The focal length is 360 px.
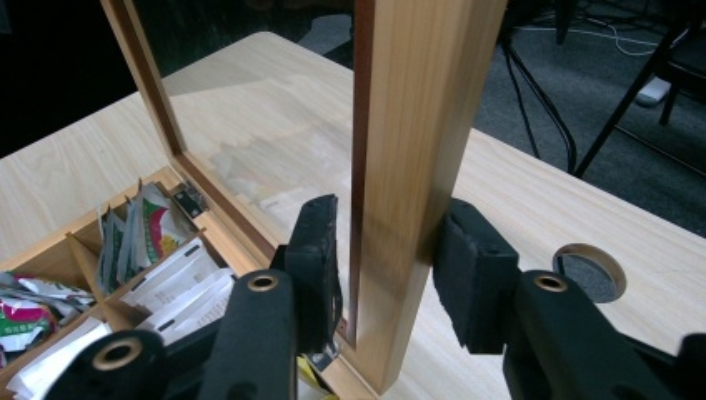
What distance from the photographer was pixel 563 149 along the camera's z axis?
1.216 m

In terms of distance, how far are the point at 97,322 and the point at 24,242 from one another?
0.211 m

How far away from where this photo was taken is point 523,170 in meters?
0.344

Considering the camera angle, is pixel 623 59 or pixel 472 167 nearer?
pixel 472 167

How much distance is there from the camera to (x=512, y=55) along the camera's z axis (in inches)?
61.69

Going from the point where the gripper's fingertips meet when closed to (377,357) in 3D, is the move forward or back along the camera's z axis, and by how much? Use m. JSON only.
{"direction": "forward", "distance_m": 0.036}

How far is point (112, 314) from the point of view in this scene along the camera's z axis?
8.25 inches

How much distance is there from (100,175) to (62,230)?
0.170 metres

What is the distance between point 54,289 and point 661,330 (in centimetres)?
39.7

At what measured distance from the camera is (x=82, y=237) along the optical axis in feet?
0.826

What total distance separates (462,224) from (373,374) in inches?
4.24

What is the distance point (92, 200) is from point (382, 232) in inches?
15.42

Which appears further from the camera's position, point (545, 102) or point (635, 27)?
point (635, 27)

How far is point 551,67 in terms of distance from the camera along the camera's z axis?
4.951ft

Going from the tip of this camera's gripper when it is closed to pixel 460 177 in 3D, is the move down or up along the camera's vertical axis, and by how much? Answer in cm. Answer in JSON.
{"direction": "up", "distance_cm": 2.7}

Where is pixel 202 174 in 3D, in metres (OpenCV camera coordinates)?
(-0.104, -0.018, 0.250)

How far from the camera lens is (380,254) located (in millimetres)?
98

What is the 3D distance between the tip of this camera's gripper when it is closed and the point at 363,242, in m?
0.014

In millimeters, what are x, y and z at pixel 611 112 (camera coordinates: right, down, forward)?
(943, -316, 1303)

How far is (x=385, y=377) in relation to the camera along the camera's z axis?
0.157 meters

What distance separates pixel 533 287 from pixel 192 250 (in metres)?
0.214

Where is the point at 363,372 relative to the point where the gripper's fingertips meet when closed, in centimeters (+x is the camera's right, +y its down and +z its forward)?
(-0.3, 7.5, 5.7)

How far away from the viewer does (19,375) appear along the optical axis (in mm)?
196

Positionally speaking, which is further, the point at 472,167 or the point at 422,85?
the point at 472,167

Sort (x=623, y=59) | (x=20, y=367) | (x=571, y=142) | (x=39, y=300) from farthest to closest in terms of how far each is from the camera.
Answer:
(x=623, y=59)
(x=571, y=142)
(x=39, y=300)
(x=20, y=367)

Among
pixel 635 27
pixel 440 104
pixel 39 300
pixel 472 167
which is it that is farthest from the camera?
pixel 635 27

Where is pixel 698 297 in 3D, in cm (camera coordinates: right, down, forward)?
(24.5, 6.9, 25.5)
